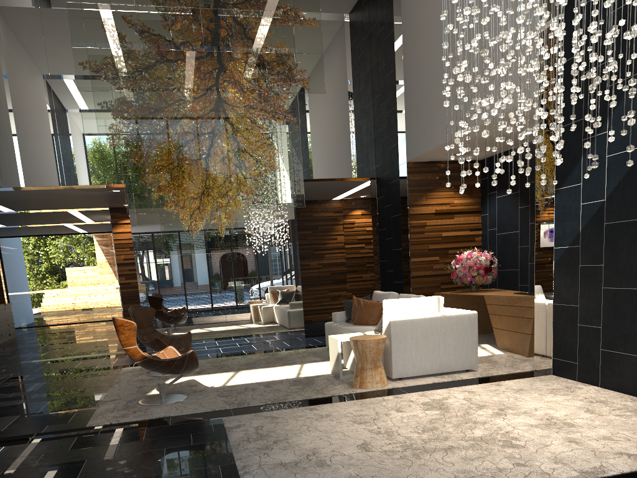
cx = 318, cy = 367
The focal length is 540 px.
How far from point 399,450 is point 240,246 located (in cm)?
567

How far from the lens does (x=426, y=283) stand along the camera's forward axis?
8819 millimetres

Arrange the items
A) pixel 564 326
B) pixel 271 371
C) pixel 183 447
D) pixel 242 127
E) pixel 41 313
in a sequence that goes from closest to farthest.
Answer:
1. pixel 183 447
2. pixel 564 326
3. pixel 271 371
4. pixel 242 127
5. pixel 41 313

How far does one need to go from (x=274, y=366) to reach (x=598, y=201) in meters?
4.18

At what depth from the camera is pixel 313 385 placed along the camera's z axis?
5.85 metres

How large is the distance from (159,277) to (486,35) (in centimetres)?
681

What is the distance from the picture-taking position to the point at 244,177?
8293 millimetres

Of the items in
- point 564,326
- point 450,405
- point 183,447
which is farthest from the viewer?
point 564,326

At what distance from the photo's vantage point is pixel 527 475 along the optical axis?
3.11 meters

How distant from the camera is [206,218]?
8.25 metres

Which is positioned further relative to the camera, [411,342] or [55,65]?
[55,65]

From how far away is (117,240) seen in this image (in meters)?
11.5

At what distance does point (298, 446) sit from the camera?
153 inches

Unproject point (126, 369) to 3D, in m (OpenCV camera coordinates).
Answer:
(-2.77, 0.02, 7.73)

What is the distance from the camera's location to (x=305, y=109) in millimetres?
9242

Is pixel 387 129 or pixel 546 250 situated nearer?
pixel 546 250

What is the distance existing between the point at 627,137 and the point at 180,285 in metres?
6.89

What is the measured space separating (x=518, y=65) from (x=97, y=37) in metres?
6.27

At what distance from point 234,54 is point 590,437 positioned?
7379 millimetres

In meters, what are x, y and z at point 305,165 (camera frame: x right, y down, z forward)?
(-0.23, -3.55, 9.39)

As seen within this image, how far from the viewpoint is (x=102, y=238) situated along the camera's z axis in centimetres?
1711

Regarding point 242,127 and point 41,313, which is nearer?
point 242,127

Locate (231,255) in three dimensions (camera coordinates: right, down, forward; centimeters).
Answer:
(-152, -195, 933)
